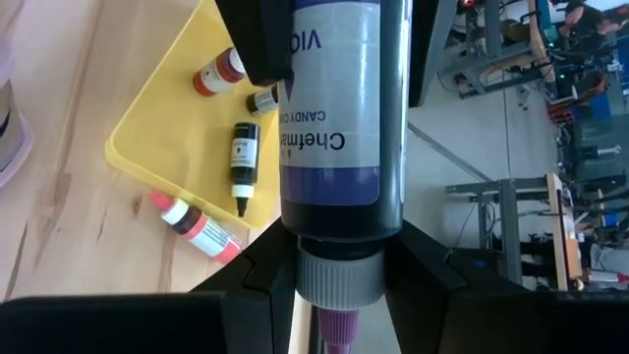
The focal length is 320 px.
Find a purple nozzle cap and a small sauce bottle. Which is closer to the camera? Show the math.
Purple nozzle cap: pixel (337, 321), depth: about 8.8 cm
Small sauce bottle: pixel (246, 143), depth: about 40.9 cm
Depths: 8.8 < 40.9
Closer: purple nozzle cap
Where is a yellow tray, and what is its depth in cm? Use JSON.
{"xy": [169, 143], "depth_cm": 37.1}
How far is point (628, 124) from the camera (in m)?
4.658
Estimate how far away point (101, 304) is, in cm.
3.5
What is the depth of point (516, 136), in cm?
478.5
